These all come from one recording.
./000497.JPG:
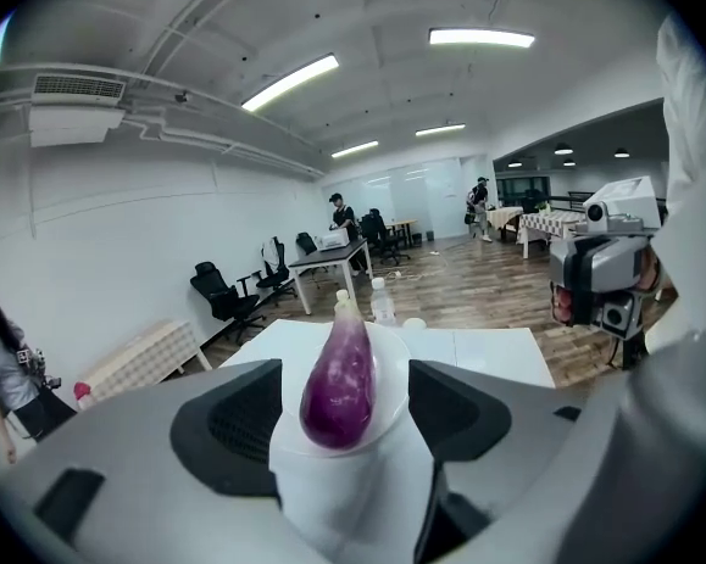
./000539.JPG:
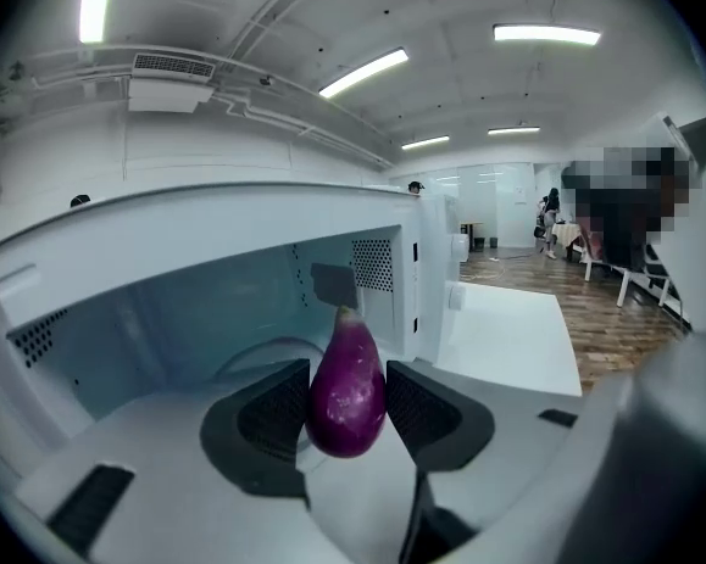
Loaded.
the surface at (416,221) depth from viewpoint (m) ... 0.22
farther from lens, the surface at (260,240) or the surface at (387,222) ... surface at (387,222)
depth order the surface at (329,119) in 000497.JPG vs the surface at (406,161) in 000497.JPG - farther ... surface at (406,161) in 000497.JPG
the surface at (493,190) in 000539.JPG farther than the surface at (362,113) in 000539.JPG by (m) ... 0.64
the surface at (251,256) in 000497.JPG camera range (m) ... 3.09
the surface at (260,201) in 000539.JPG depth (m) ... 0.09
